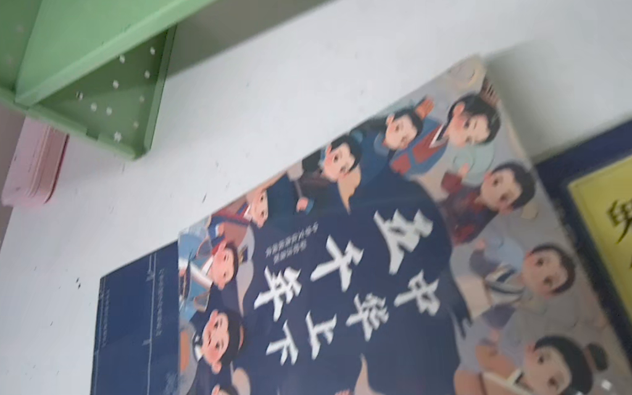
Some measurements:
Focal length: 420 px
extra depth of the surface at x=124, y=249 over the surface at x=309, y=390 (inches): 9
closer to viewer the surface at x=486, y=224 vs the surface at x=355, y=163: surface at x=486, y=224
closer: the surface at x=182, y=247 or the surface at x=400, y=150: surface at x=400, y=150
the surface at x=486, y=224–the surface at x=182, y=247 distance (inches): 8
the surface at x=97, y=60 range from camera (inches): 12
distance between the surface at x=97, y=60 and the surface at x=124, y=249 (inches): 8
